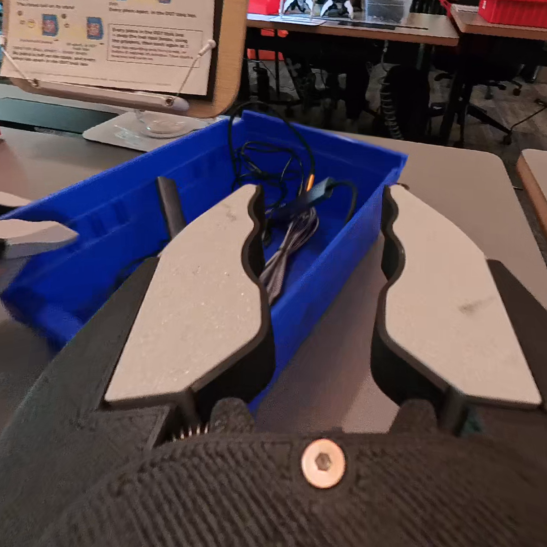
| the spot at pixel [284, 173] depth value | 422 millimetres |
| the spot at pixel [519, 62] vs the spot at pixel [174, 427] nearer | the spot at pixel [174, 427] |
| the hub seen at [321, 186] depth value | 346 millimetres |
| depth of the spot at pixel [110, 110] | 700 millimetres |
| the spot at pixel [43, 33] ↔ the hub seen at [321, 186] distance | 441 millimetres |
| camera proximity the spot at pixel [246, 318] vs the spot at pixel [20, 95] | the spot at pixel [246, 318] |
